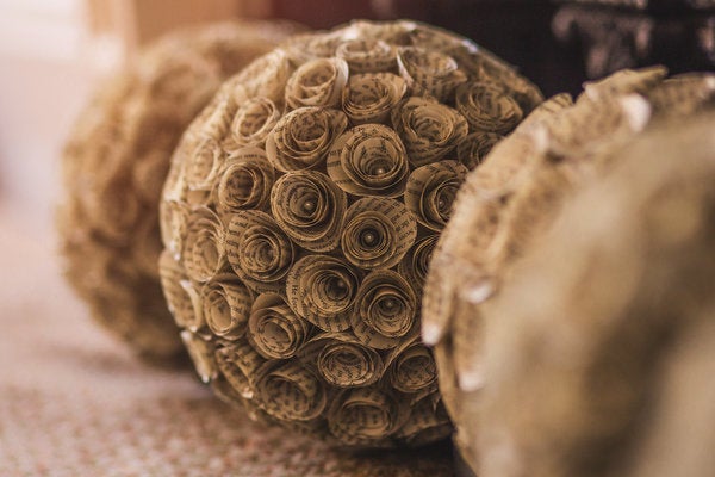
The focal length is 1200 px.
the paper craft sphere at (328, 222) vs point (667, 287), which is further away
paper craft sphere at (328, 222)
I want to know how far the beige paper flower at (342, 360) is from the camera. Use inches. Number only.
17.8
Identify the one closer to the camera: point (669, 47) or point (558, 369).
point (558, 369)
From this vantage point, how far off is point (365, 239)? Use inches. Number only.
17.3
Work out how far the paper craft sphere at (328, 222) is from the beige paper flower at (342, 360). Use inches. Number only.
2.1
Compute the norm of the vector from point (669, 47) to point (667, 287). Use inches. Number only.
8.4
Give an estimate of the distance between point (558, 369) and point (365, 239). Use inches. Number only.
4.6
